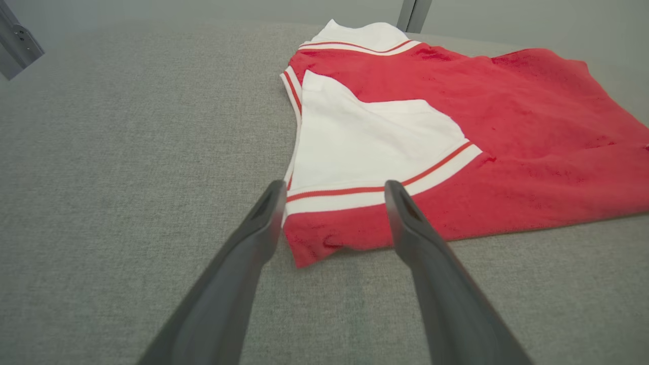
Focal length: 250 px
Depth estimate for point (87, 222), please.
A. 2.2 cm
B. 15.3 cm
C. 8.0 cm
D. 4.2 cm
B. 15.3 cm
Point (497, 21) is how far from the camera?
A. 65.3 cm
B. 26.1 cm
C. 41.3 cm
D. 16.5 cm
A. 65.3 cm
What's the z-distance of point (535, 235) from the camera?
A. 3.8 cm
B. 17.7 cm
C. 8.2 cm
B. 17.7 cm
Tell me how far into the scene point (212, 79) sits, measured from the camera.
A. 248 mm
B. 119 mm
A. 248 mm
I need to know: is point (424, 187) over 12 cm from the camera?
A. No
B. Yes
B. Yes
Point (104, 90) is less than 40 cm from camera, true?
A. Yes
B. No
A. Yes
